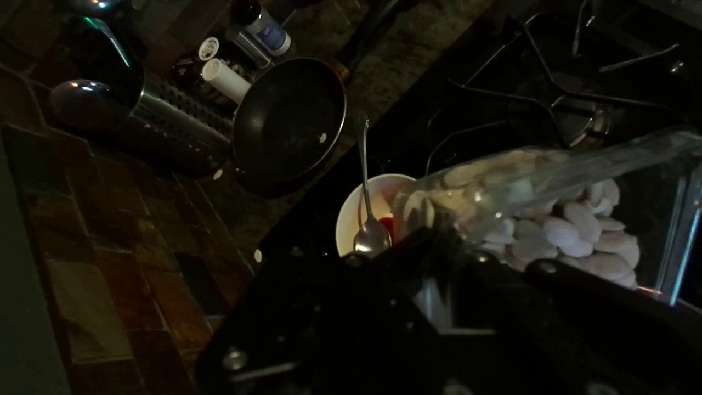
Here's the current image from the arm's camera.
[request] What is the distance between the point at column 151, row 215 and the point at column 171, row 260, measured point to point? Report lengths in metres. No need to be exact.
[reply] Roughly 0.08 m
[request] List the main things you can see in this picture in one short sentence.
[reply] A dark frying pan, a metal holder with holes, some bottles, a white bowl with a spoon, a clear container of pale oval pieces, a stove and a tiled surface are in view.
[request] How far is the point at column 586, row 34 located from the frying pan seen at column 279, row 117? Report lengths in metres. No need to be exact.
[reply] Roughly 0.43 m
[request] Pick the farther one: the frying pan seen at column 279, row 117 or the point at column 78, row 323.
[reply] The frying pan seen at column 279, row 117
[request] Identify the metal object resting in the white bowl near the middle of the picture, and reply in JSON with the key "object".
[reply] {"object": "spoon"}
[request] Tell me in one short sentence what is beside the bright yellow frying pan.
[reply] The frying pan is dark rather than bright yellow, and beside it are some bottles and a perforated metal holder.
